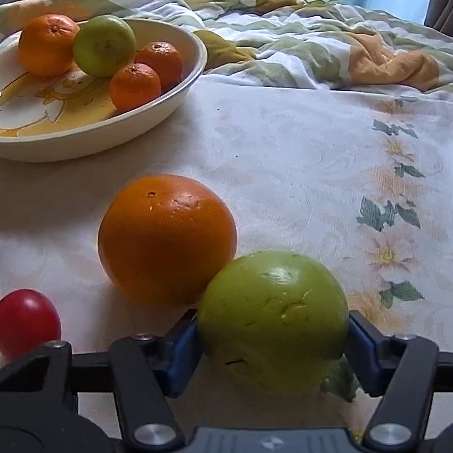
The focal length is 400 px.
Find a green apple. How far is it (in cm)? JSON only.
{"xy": [272, 316], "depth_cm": 11.0}
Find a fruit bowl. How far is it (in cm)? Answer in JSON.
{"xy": [16, 115], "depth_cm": 24.8}
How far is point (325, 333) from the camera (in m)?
0.11
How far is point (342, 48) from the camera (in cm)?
70.3
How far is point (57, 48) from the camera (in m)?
0.26
